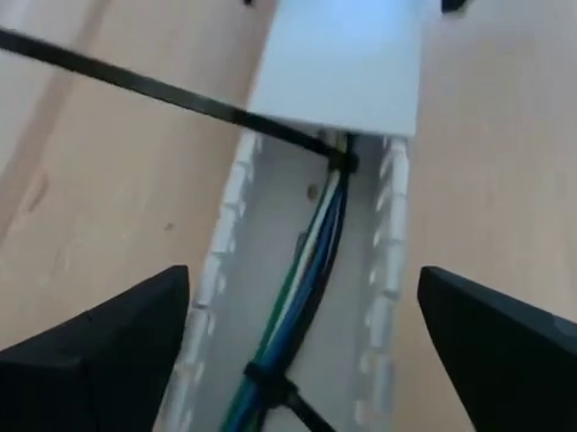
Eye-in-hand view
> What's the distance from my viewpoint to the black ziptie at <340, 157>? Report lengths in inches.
6.7
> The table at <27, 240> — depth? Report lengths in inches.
6.2
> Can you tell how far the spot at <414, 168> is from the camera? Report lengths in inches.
7.3
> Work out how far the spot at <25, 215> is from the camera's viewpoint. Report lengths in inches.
6.4
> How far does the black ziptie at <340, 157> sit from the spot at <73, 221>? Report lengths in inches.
4.7
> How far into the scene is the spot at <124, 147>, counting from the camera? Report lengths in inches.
7.1
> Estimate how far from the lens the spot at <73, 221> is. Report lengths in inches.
6.4
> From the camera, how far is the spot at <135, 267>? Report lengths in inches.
6.2
